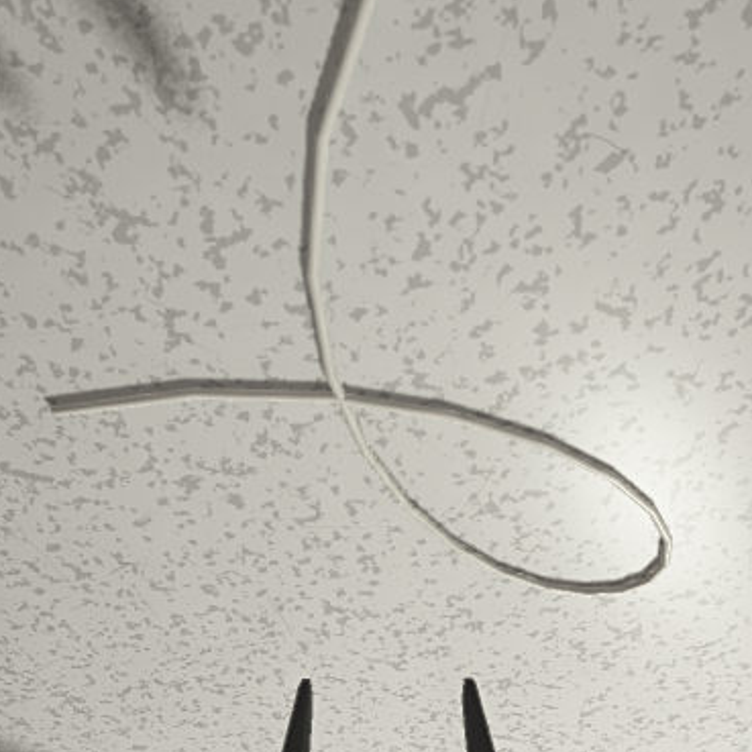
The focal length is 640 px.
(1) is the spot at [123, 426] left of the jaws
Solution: Yep.
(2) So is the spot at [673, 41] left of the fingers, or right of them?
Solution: right
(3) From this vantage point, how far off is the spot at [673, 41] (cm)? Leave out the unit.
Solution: 12.9
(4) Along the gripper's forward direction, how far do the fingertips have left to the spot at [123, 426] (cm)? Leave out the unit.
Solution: 8.3
